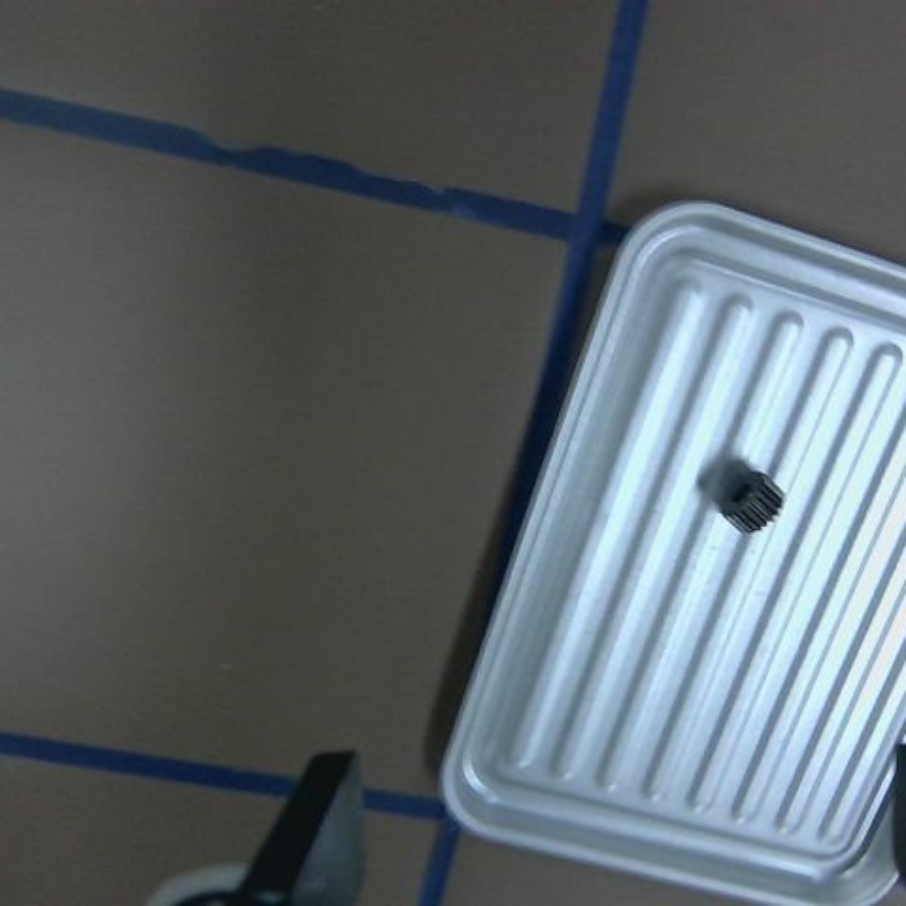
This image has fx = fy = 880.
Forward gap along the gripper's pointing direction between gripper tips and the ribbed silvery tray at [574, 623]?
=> 180 millimetres
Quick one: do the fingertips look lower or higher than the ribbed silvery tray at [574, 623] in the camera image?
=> Lower
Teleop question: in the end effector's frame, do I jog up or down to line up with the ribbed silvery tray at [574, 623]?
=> Down
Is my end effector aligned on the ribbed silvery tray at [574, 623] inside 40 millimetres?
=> Yes
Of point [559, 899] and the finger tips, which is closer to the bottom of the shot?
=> Point [559, 899]
